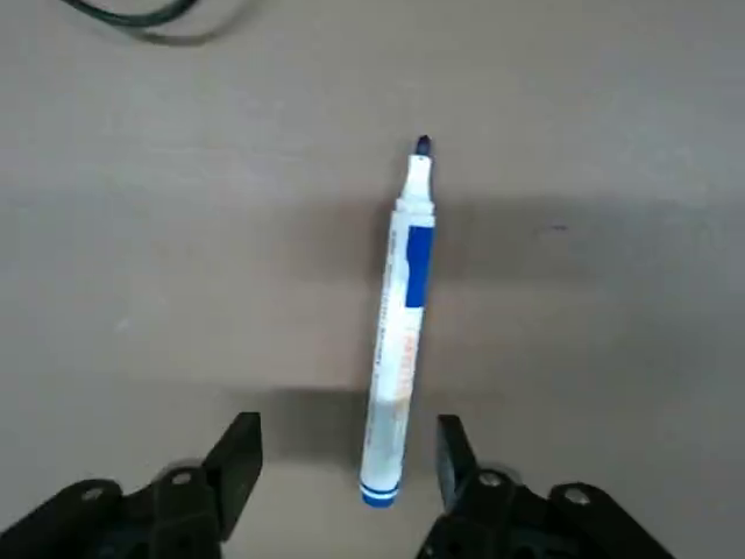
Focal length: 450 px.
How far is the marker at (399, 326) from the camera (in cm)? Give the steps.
True size ≈ 13.8 cm
Edges: (378, 507), (423, 137)
Size in pixels = √((423 − 378)² + (507 − 137)²) = 373 px
Depth = focal length × true size / size in pixels = 450 × 13.8 / 373 = 16.6 cm
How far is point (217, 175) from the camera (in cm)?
16.3
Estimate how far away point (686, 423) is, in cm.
17.6
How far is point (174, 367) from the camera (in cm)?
17.5
